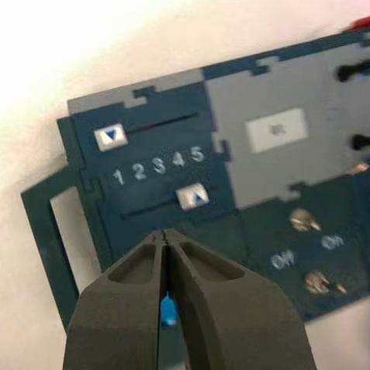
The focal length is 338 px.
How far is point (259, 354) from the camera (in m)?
0.069
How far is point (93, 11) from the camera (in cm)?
31.2
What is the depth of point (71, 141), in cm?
22.9
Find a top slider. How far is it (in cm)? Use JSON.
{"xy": [110, 138], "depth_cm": 21.9}
